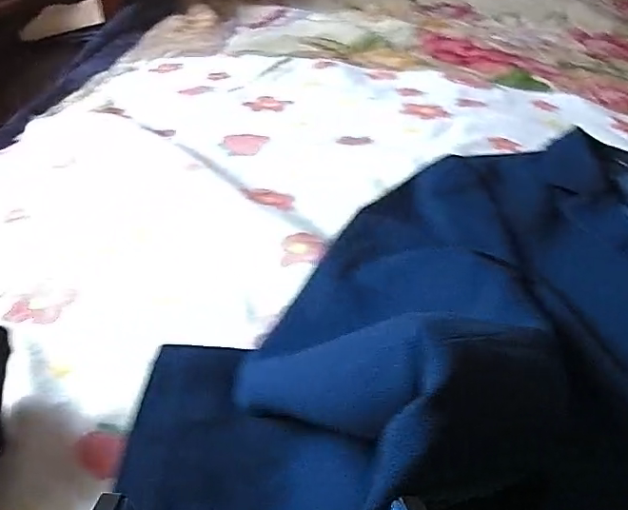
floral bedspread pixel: (x=189, y=169)
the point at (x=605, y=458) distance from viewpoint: 22 cm
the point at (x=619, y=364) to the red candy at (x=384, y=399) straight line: Can't see any red candy
